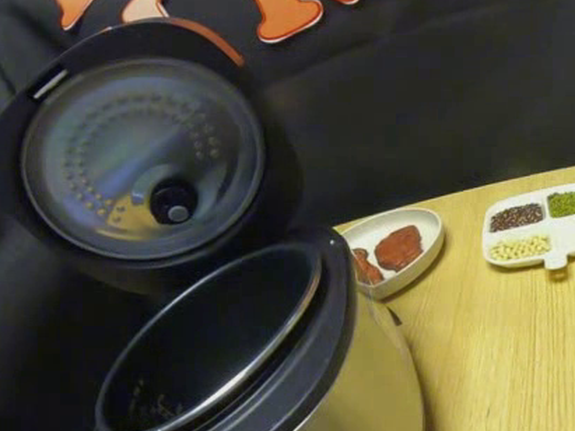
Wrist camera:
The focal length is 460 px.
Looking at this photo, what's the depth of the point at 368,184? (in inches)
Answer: Roughly 31.3 in.
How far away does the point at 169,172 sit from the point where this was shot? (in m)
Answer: It's about 0.363 m away.
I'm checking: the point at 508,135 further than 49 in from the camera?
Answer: nope
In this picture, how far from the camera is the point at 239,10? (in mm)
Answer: Maybe 720 mm.
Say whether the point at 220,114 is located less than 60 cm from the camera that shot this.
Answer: yep
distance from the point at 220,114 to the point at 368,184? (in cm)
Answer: My estimate is 50.6 cm.
